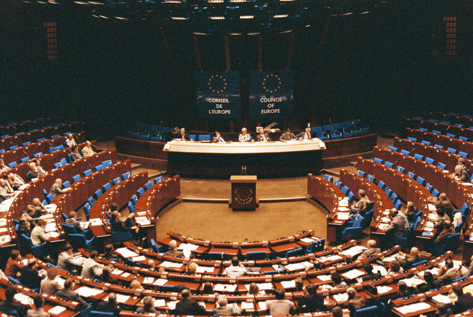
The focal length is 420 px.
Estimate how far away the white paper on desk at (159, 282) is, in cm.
760.5
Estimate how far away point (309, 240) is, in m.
9.902
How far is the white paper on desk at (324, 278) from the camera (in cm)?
768.8
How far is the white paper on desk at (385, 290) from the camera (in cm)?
710.2
